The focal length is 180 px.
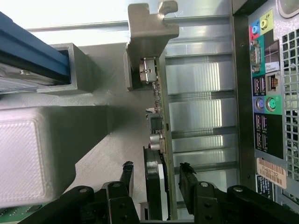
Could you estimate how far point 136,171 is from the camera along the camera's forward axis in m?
0.196

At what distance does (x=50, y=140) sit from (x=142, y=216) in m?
0.164

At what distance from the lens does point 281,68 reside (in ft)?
0.466

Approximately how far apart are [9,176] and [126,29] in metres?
0.178

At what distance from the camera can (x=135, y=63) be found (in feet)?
0.394

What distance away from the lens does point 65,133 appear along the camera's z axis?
6.3 centimetres

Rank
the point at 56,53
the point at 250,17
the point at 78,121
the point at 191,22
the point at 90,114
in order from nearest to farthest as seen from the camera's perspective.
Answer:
the point at 78,121
the point at 90,114
the point at 56,53
the point at 250,17
the point at 191,22

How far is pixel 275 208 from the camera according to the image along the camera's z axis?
79 mm

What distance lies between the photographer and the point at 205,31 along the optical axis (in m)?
0.195

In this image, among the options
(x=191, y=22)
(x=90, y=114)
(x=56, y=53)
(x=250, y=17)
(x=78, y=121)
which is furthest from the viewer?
(x=191, y=22)

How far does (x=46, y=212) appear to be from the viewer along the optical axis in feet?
0.257

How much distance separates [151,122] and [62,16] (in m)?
0.156

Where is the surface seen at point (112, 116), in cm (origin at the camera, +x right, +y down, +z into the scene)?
(-3.8, 0.3, 19.1)

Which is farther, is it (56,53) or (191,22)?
(191,22)

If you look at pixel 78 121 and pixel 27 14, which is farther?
pixel 27 14

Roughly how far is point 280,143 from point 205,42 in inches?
4.76

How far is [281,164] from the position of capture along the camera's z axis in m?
0.152

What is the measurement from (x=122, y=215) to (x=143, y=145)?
0.118 m

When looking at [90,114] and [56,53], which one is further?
[56,53]

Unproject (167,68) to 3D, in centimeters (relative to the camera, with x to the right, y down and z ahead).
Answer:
(2.0, -4.8, 19.6)

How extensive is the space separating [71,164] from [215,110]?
16.9 cm

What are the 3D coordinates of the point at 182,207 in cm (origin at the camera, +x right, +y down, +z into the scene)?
(3.8, 10.5, 20.6)

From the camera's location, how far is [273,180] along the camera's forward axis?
0.532 ft
